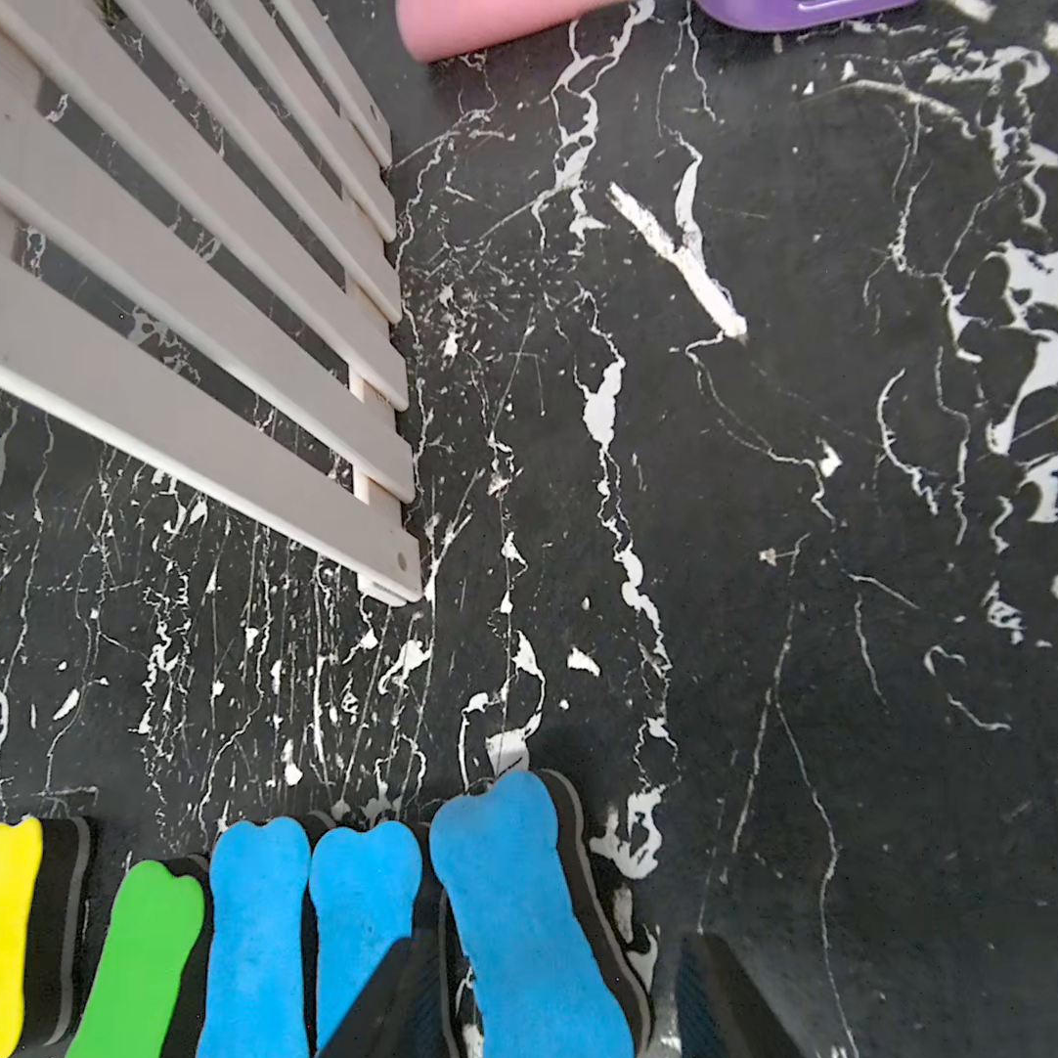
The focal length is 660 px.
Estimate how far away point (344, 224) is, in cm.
23.4
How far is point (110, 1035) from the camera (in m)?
0.20
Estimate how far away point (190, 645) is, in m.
0.26
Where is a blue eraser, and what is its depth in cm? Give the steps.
Location: (558, 1028)
Edges: (471, 963), (604, 923)
Size in the image = sqrt((604 - 471)^2 + (963 - 923)^2) = 139 px
True size: about 3.5 cm
Distance = focal length * true size / size in the image = 660 * 3.5 / 139 = 16.6 cm
